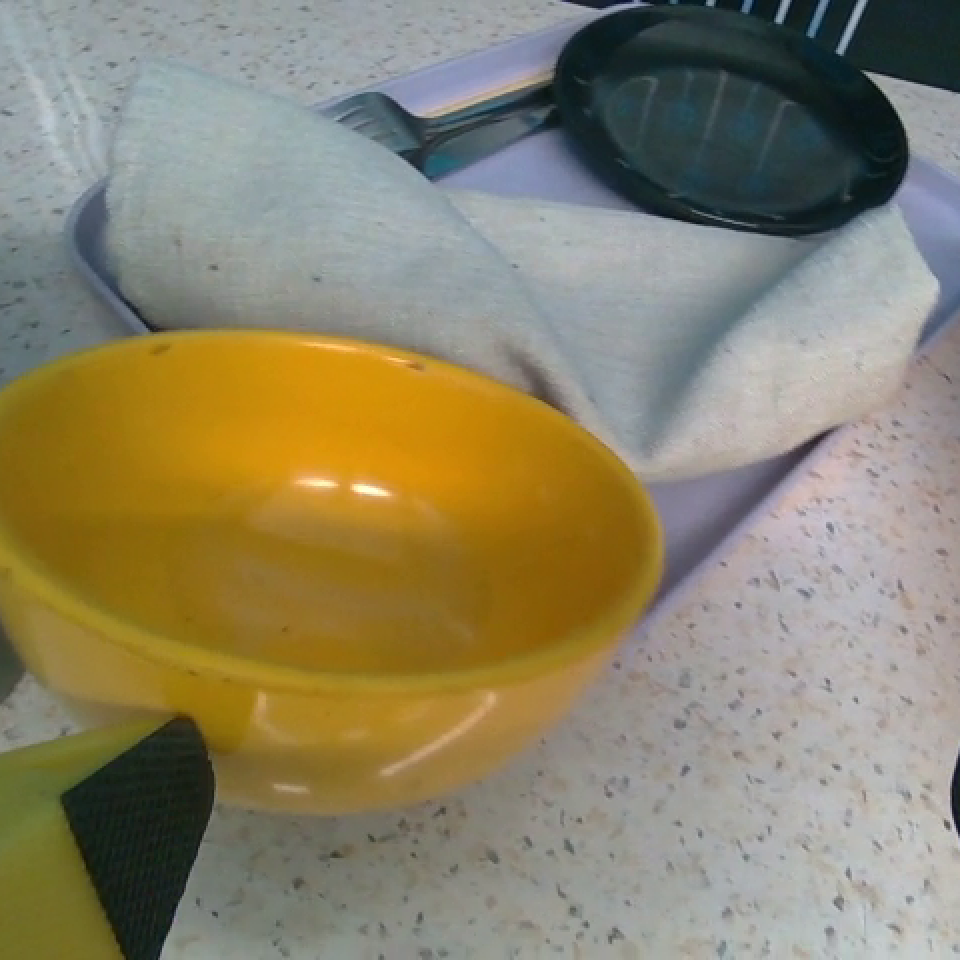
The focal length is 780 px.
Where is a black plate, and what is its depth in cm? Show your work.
Pixel: (731, 121)
Edge pixels: (550, 93), (907, 148)
Apparent size = sqrt((907 - 550)^2 + (148 - 93)^2) = 361 px
Real size ≈ 14.9 cm
Distance = focal length * real size / apparent size = 780 * 14.9 / 361 = 32.2 cm
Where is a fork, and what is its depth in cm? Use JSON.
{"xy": [421, 125], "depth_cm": 29.6}
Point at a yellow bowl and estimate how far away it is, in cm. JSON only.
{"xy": [313, 543], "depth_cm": 16.0}
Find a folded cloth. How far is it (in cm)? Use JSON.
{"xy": [333, 223], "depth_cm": 21.0}
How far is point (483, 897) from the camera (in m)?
0.164
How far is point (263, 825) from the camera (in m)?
0.165
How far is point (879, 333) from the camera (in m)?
0.213
